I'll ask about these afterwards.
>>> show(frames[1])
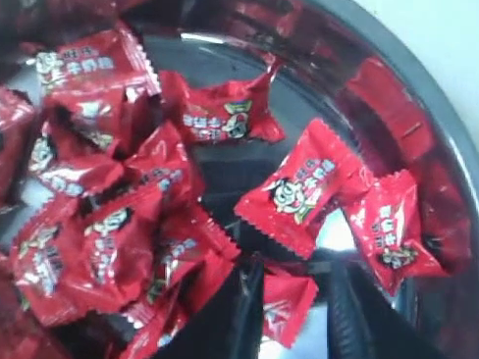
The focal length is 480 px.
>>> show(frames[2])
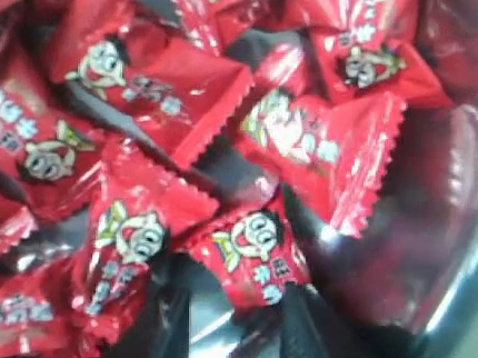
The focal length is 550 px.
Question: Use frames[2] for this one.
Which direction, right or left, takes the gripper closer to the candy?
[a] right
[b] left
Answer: b

